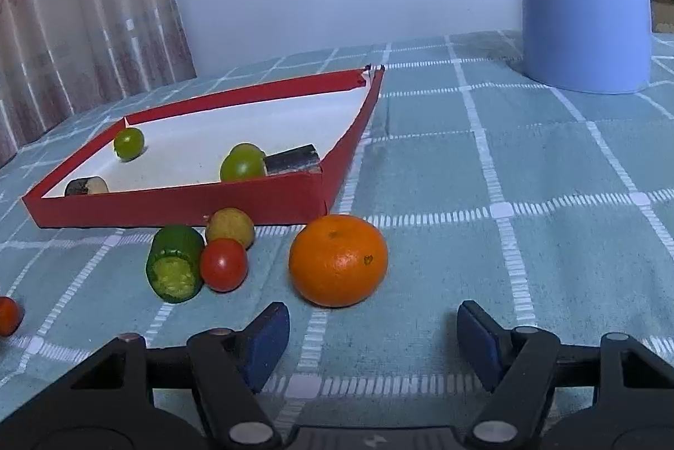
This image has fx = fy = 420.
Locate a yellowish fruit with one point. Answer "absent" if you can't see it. (230, 226)
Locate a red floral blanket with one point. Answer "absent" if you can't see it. absent
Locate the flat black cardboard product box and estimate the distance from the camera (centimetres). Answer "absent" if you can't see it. absent
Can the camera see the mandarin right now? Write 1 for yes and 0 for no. 1
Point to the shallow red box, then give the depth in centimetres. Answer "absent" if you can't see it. (179, 211), 24.5 centimetres
